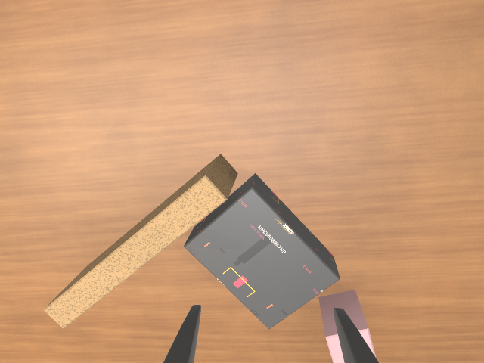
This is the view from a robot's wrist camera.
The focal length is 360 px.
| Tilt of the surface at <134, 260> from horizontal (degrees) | 0 |
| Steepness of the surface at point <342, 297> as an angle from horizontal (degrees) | 90 |
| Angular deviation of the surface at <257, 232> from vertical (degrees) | 90 |
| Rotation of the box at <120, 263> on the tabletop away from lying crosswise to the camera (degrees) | 41 |
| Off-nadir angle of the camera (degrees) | 18 |
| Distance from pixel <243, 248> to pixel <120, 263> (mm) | 66 |
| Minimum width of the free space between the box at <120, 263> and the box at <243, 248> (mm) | 7 |
